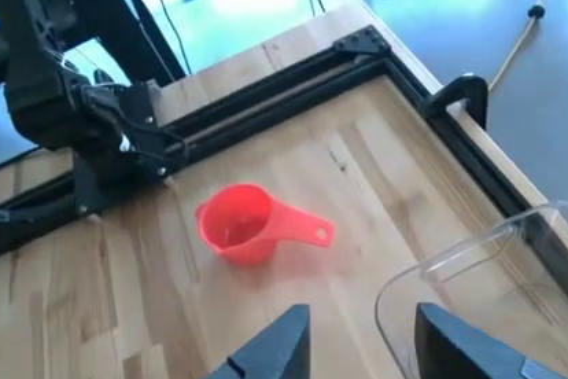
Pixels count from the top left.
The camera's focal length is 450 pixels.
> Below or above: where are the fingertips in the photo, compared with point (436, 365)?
above
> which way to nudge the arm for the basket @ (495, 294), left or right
right
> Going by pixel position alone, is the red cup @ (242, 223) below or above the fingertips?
above
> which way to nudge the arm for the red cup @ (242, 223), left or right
left
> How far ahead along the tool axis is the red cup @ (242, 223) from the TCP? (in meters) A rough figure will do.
0.36 m
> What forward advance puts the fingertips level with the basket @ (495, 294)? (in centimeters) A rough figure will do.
26 cm
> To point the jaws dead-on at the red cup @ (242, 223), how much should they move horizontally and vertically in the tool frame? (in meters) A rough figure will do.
left: 0.10 m, then down: 0.09 m
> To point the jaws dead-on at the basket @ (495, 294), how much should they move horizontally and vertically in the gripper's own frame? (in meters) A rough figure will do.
right: 0.14 m, then down: 0.13 m
